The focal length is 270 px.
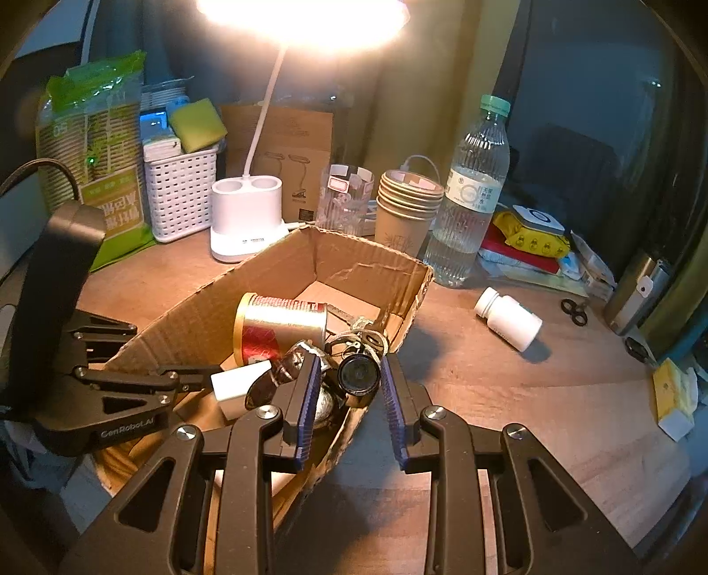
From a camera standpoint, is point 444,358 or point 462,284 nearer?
point 444,358

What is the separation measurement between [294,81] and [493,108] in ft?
0.960

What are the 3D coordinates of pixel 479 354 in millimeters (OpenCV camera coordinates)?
(132, 66, 251)

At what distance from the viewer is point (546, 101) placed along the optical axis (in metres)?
0.364

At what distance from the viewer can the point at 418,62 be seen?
30.1cm

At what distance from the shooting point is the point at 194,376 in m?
0.156

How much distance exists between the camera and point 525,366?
0.796ft

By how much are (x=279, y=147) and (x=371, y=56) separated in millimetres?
214

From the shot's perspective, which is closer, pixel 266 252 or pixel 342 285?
pixel 266 252

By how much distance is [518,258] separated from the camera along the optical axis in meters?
0.384

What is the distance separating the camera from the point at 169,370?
0.465 ft

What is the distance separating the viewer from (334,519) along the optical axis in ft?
0.413

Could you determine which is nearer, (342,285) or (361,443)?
(361,443)

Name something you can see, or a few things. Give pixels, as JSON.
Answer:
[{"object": "black flashlight", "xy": [359, 376]}]

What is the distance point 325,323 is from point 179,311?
9.9cm

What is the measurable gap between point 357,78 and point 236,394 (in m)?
0.442

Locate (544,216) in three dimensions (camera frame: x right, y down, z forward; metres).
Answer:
(0.331, -0.124, 0.367)

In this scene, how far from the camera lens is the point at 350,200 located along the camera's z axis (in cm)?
28.8
